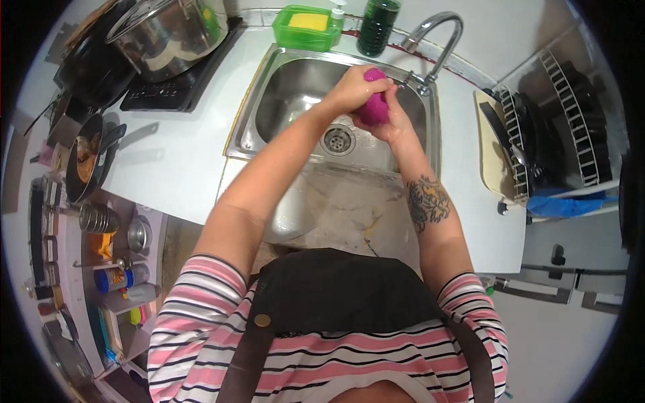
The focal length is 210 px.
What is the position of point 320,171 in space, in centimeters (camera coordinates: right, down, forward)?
(0.0, -5.8, 39.2)

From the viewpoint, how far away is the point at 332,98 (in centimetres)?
27.5

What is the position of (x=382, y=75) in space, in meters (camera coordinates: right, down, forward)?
(0.097, -0.197, 0.269)

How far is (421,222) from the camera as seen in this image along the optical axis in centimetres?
30.9

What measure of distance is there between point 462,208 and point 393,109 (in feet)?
0.985

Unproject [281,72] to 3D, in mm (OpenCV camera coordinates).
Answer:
(-95, -319, 431)

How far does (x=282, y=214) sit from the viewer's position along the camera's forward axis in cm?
37.8

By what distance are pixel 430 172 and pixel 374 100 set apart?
0.150 metres

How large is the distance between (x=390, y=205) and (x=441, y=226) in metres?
0.129

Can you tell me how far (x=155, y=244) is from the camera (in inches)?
42.09

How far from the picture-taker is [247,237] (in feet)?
0.754

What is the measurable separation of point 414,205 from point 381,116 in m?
0.160

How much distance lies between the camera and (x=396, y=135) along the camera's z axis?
340mm

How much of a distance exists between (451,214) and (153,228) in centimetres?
160.6

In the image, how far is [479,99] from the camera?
0.432 meters

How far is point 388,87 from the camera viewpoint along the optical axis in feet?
0.883

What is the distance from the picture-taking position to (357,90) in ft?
0.878

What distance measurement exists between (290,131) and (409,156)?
0.204 meters
